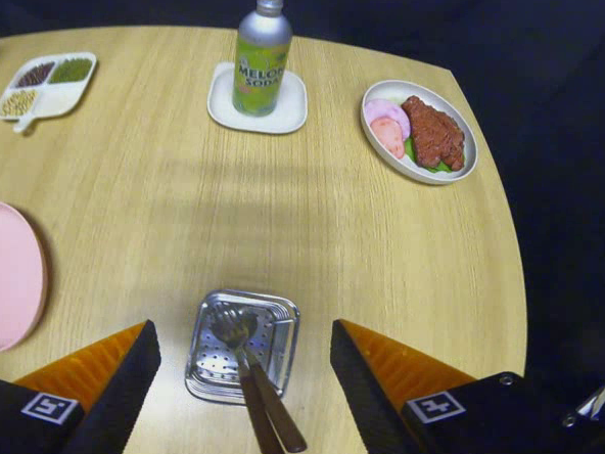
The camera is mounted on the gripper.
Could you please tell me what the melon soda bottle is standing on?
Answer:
A small white dish
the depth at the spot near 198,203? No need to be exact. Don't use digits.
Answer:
Three hundred sixty millimetres.
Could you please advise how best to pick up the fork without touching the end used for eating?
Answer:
Grip it by the brown handle.
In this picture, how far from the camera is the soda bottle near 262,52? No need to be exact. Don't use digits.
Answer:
Three hundred two millimetres.
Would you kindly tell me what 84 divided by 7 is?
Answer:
12
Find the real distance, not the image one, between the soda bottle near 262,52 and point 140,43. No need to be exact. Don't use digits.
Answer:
Three hundred fifteen millimetres.
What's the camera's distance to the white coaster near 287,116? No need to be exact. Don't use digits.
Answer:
Four hundred twenty-seven millimetres.
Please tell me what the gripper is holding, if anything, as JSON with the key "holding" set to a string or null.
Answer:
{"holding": null}
